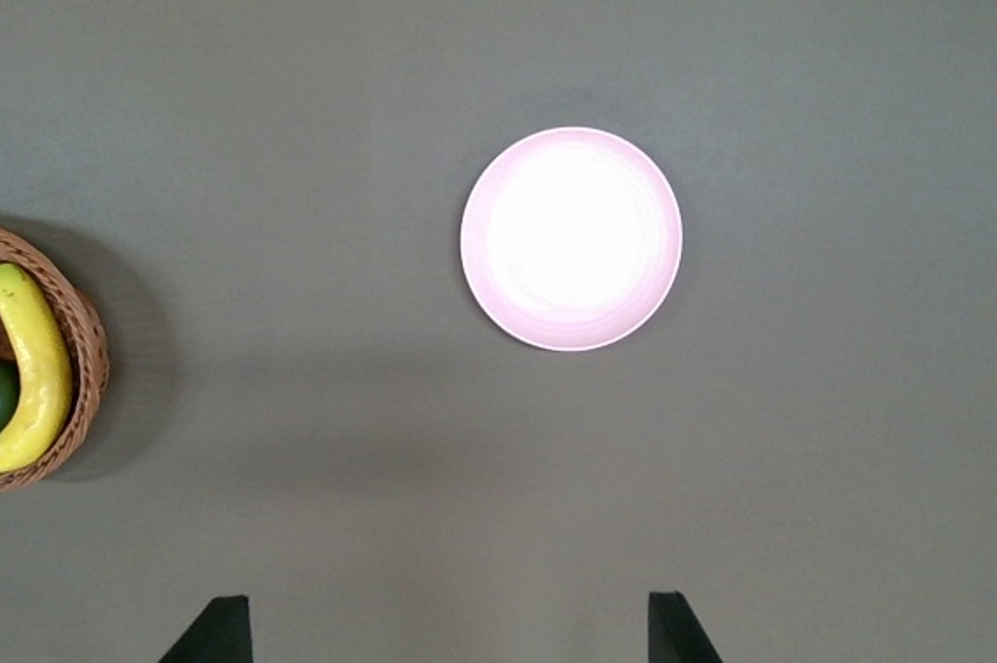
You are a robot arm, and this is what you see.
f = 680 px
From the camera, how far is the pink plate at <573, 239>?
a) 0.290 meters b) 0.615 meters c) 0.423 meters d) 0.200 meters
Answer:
b
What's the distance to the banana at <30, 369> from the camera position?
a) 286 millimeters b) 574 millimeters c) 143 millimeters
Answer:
b
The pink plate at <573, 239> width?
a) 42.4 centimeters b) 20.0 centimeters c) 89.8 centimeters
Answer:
b
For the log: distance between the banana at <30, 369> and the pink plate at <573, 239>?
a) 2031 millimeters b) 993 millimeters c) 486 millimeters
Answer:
c
